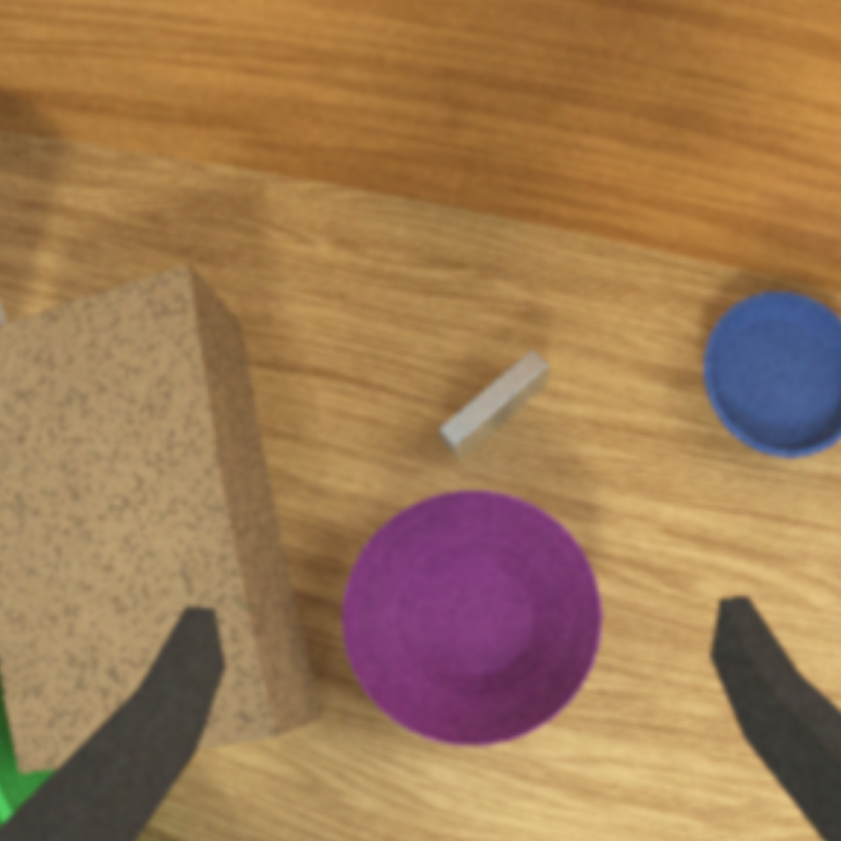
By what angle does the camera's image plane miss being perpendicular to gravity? around 16°
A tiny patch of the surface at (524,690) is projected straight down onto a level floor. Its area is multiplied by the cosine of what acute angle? around 50°
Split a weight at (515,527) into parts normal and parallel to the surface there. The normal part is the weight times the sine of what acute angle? around 38°
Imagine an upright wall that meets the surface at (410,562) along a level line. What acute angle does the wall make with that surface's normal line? around 49°
